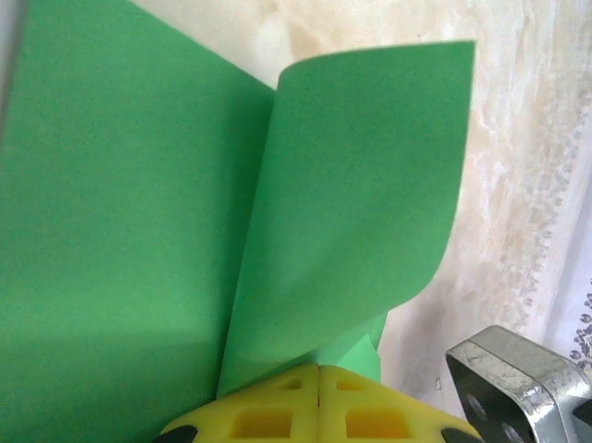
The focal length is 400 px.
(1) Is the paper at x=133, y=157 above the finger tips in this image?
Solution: yes
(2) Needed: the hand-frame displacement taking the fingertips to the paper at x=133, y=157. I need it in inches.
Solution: left: 1.0; up: 2.3; back: 0.7
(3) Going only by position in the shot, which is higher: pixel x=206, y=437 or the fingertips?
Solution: the fingertips
